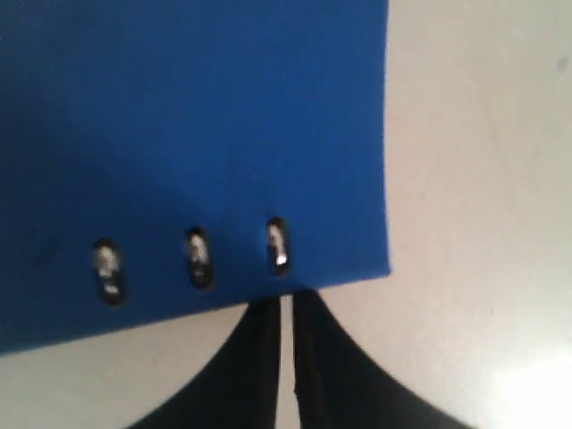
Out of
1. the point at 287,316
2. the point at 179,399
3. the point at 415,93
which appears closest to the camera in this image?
the point at 179,399

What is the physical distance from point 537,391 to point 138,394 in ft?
0.541

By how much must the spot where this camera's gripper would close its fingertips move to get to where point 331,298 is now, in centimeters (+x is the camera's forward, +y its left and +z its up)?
(2.2, -1.3, 0.0)

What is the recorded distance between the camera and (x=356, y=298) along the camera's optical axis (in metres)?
0.146

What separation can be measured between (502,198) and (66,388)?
150 millimetres

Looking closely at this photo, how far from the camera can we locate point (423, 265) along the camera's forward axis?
15.3 cm

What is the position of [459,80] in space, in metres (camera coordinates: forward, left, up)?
(0.140, -0.055, 0.036)

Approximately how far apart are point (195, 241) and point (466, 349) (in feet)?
0.383

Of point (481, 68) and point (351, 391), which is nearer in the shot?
point (351, 391)

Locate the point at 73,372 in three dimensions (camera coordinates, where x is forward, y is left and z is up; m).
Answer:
(0.119, 0.056, -0.048)

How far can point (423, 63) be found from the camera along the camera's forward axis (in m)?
0.134

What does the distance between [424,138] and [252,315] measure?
81 mm

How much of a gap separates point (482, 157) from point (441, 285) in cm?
4.7

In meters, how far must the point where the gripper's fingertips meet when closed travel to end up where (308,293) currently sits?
0.017

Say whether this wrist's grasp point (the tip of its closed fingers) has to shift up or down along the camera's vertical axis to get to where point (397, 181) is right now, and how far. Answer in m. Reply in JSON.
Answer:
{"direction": "up", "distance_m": 0.038}

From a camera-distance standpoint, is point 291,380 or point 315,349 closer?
point 315,349

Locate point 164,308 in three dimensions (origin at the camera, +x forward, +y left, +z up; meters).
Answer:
(0.117, 0.032, -0.030)

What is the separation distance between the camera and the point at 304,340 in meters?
0.086

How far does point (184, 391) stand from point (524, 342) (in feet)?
0.524

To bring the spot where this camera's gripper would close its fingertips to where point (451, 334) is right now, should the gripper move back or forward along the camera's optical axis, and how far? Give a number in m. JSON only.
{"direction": "forward", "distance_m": 0.045}

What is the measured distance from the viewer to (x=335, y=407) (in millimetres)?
64

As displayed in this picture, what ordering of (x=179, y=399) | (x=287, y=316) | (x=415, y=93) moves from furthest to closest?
(x=415, y=93) > (x=287, y=316) > (x=179, y=399)

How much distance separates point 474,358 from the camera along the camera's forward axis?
0.563 feet

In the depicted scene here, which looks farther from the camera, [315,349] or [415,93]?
[415,93]

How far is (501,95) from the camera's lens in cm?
14.7

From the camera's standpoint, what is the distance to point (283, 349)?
0.344 ft

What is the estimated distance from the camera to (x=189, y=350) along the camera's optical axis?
130 mm
